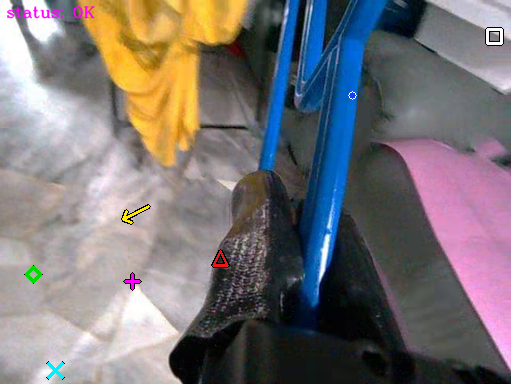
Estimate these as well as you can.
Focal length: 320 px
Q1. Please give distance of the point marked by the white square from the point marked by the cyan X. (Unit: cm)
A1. The real-world distance between the point marked by the white square and the point marked by the cyan X is approximately 121.6 centimetres.

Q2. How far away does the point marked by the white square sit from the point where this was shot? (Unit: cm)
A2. The point marked by the white square sits 72.9 centimetres from the camera.

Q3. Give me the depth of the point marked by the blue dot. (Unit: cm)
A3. The depth of the point marked by the blue dot is 6.9 centimetres.

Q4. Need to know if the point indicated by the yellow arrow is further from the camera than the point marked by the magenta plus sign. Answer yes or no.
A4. Yes.

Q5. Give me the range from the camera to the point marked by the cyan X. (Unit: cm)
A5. The scene depth at the point marked by the cyan X is 69.2 centimetres.

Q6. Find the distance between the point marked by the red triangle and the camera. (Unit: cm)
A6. The distance from the camera to the point marked by the red triangle is 6.2 centimetres.

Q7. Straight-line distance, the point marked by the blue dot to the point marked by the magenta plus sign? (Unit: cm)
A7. Measured in 3D, the distance from the point marked by the blue dot to the point marked by the magenta plus sign is 87.4 centimetres.

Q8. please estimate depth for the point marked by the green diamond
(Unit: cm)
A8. The depth of the point marked by the green diamond is 83.7 centimetres.

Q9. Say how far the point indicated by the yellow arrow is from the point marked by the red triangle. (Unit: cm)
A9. The segment joining the point indicated by the yellow arrow and the point marked by the red triangle has a length of 99.6 centimetres.

